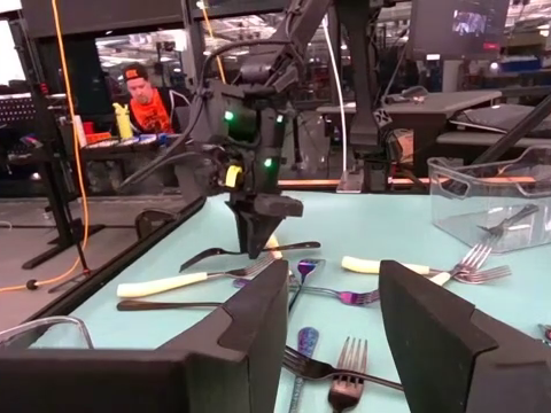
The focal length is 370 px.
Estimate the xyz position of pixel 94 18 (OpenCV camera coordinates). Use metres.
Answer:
(-1.653, -1.720, 3.503)

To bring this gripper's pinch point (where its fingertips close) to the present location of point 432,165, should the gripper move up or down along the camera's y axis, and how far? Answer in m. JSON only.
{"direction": "up", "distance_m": 0.084}

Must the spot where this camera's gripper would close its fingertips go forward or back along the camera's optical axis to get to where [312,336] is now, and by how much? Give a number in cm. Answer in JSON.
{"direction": "forward", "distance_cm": 26.0}

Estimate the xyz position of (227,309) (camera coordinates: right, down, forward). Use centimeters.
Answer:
(-0.9, 2.0, 7.3)

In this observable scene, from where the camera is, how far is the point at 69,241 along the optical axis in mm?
2983

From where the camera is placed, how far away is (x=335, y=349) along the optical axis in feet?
1.152

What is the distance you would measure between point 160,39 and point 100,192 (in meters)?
1.613

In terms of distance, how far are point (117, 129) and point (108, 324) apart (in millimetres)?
2610

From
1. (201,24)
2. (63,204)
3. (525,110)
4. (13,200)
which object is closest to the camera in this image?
(525,110)

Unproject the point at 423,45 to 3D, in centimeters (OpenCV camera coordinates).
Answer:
(40.5, -44.2, 99.5)

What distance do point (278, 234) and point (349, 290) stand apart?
0.664 ft

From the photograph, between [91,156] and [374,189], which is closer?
[374,189]

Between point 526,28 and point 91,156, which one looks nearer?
point 91,156

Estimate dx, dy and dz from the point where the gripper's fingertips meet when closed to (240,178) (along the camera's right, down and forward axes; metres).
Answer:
(-0.061, -0.056, 0.375)

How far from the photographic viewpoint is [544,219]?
48.9 centimetres

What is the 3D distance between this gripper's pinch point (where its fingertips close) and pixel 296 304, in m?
0.332

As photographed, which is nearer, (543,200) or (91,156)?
(543,200)

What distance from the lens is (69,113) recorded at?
225.5 cm

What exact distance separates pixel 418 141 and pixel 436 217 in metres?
0.528

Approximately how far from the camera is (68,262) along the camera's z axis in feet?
8.835

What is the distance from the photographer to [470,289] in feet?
1.373

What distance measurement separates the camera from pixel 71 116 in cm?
221.6

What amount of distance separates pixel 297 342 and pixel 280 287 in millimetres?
302

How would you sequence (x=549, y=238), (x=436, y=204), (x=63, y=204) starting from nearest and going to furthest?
(x=549, y=238) < (x=436, y=204) < (x=63, y=204)

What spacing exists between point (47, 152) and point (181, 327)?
2.249 meters

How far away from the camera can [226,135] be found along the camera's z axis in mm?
452

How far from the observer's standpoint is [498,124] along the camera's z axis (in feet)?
3.264
